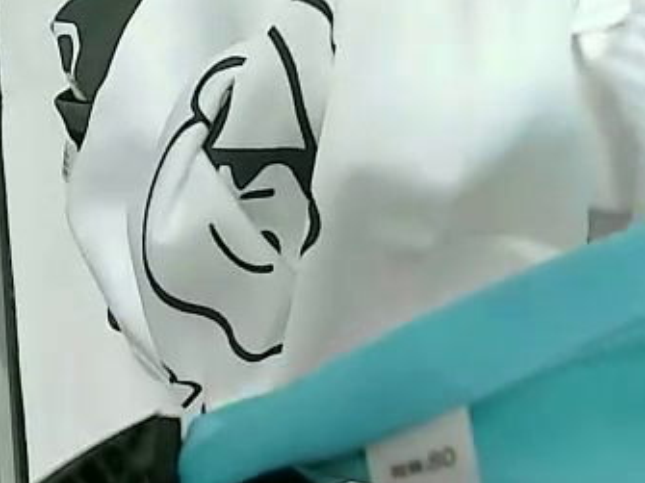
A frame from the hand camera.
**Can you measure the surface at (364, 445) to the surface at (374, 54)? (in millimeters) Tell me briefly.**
Somewhere around 123 millimeters.

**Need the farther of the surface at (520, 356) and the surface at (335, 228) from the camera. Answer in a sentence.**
That would be the surface at (335, 228).

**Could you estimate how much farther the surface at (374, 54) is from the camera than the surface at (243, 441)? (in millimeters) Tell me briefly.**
Approximately 101 millimeters.

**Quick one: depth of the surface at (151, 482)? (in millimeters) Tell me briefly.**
Looks like 113 millimeters.

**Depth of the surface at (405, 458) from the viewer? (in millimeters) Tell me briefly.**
118 millimeters.

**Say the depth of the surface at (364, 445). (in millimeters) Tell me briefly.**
Somewhere near 118 millimeters.

